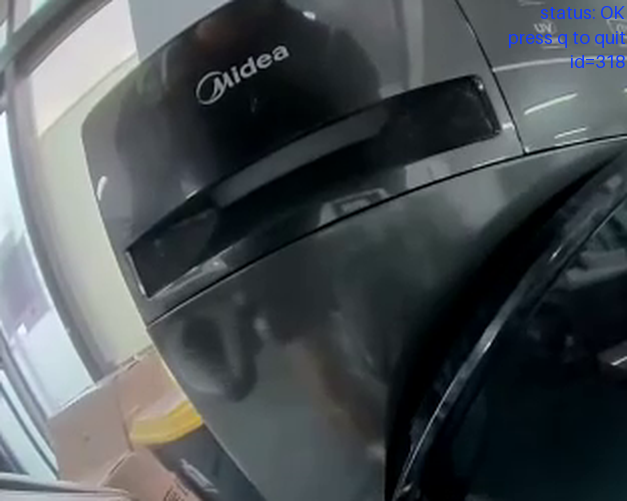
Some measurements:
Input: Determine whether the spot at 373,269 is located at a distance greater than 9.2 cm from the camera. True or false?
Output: true
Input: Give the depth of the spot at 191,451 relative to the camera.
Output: That's 68.7 cm.
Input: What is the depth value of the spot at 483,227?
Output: Around 12.8 cm.
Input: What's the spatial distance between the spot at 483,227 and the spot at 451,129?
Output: Best guess: 4.6 cm.
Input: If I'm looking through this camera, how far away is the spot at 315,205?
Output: About 14.0 cm from the camera.
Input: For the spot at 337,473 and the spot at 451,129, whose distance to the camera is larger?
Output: The spot at 337,473, I'd say.
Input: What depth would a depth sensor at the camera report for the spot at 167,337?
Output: It's 16.5 cm away.
